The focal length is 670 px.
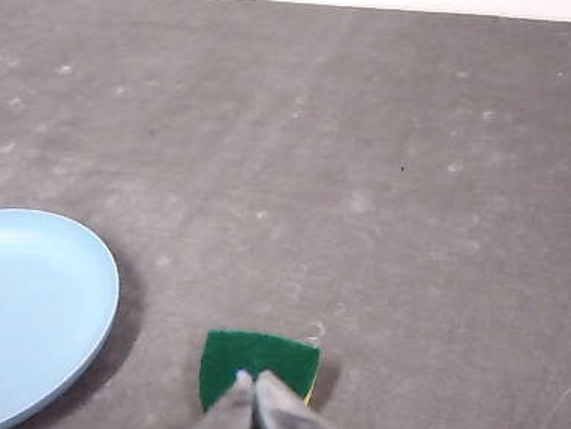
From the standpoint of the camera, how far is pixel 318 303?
1.454 ft

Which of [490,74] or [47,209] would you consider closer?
[47,209]

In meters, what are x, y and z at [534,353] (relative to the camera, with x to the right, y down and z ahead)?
(0.148, 0.083, 0.405)

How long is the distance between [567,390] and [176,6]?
625mm

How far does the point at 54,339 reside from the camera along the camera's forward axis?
0.422 m

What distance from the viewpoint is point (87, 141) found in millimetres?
605

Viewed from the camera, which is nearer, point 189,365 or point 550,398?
point 550,398

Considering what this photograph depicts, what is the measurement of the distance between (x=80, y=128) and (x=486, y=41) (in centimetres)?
41.1

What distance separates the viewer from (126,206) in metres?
0.532

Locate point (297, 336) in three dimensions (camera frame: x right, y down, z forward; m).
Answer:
(0.008, 0.077, 0.422)

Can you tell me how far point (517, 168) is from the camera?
1.788 feet

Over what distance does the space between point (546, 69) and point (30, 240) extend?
0.488m

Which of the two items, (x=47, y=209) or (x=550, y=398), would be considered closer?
(x=550, y=398)

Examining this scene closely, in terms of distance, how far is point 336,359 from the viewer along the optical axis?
1.340ft

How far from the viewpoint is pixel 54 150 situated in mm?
596

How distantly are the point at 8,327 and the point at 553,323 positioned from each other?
0.347 meters

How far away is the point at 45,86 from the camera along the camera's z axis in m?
0.686

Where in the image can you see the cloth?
[260,362]
